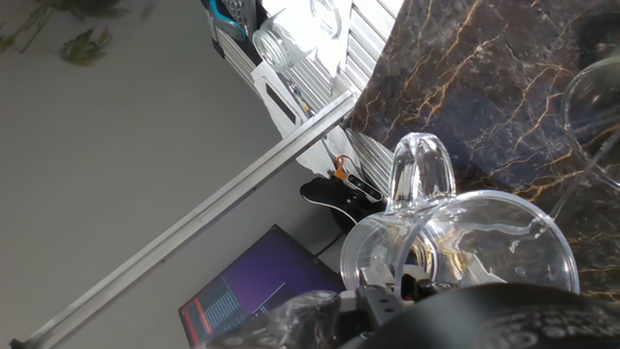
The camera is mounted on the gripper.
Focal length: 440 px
Tell me how far into the scene the surface at x=31, y=176 sits, measured from the camera.
1.25 metres
How long would a straight line from the surface at x=552, y=195 to the surface at x=31, y=176 be?
1.32 metres
Out of the surface at x=110, y=203 and the surface at x=590, y=135, which one is the farther away?
The surface at x=110, y=203
Which is nearer in depth, the surface at x=115, y=265 or the surface at x=597, y=233?
The surface at x=597, y=233
I need the actual distance from the surface at x=20, y=75 to the surface at x=110, y=203, not the on-screen one.
0.48 metres
Please compare the surface at x=552, y=195 and the surface at x=20, y=75 and say which is nearer to the camera.
The surface at x=552, y=195
